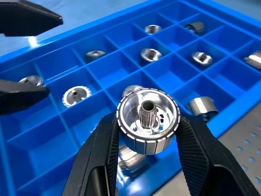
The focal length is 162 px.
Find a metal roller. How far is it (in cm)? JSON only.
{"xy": [147, 116], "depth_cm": 8.6}
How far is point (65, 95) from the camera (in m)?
0.19
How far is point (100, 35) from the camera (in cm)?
23.4
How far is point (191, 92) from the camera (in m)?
0.21
